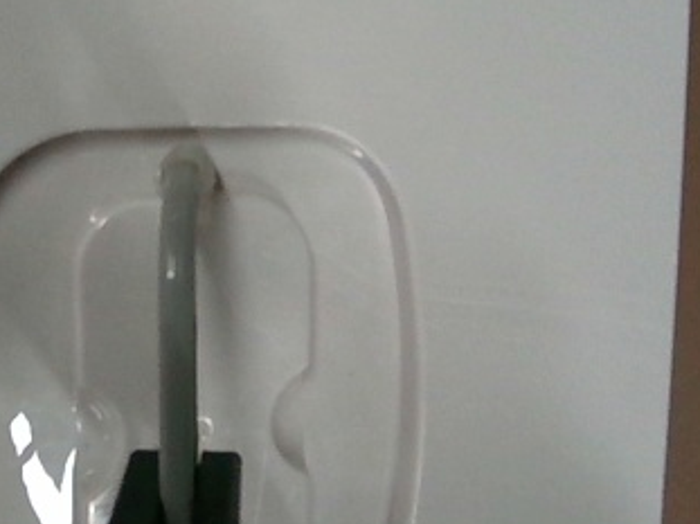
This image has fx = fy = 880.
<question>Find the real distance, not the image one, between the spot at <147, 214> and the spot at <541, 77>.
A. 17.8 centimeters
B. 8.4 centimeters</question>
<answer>B</answer>
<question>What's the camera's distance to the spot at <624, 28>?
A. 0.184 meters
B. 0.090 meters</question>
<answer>A</answer>
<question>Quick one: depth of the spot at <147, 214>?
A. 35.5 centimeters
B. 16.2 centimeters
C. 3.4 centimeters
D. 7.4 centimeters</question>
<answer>B</answer>
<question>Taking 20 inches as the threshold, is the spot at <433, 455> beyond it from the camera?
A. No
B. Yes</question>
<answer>A</answer>
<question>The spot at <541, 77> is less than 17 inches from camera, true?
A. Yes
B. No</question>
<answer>A</answer>
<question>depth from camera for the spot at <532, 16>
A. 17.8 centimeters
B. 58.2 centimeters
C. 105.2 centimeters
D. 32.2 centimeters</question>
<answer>A</answer>
